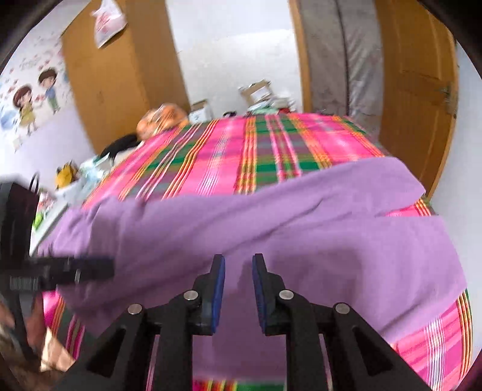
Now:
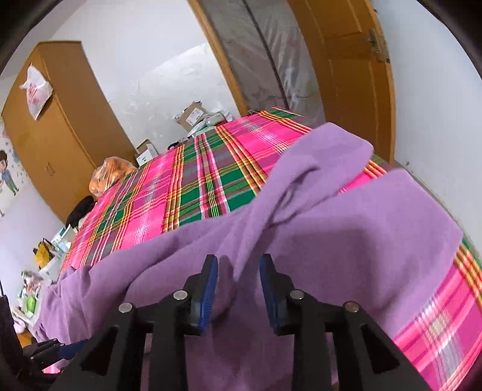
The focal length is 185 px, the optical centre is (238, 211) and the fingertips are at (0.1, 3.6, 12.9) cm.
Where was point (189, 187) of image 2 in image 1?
[264, 160]
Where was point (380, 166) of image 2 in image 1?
[425, 208]
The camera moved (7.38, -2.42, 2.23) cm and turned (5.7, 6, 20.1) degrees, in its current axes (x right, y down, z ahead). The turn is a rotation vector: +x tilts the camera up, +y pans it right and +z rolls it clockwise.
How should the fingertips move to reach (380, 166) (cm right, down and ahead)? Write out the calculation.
In image 1: (425, 208)
Lens distortion: too large to triangulate
Depth ≈ 19.0 cm
Right of the camera ≈ 19.1 cm
Down from the camera ≈ -6.0 cm
Offset = (right, down, depth) − fingertips = (19.1, -6.0, 19.0) − (0.1, 3.6, 12.9) = (19.0, -9.6, 6.1) cm
Is that point where the fingertips would close? no
